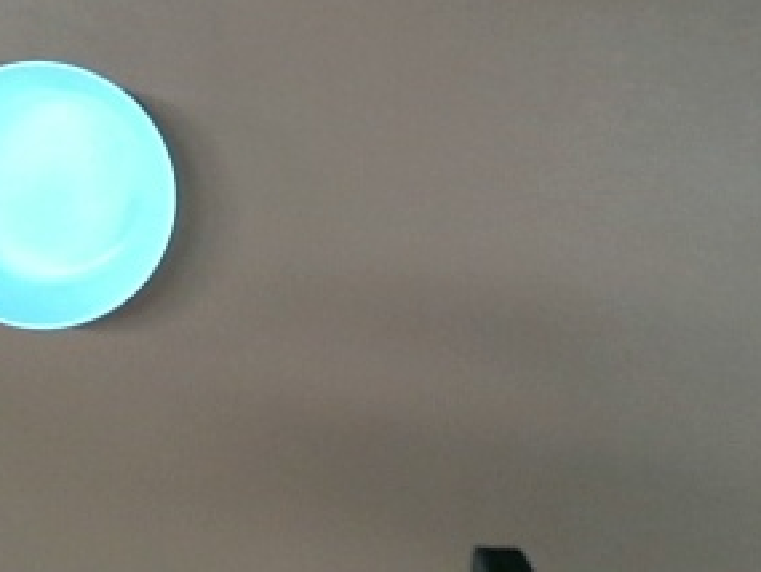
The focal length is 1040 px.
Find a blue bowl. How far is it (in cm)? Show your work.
Position in the image: (38, 175)
Endpoints: (40, 62), (40, 330)
Size in pixels = 330 - 62 = 268 px
Physical size ≈ 12.2 cm
Distance from the camera = focal length · physical size / size in pixels = 1040 · 12.2 / 268 = 47.3 cm
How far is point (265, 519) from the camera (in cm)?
52.3
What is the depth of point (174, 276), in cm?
50.8
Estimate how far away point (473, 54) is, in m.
0.500
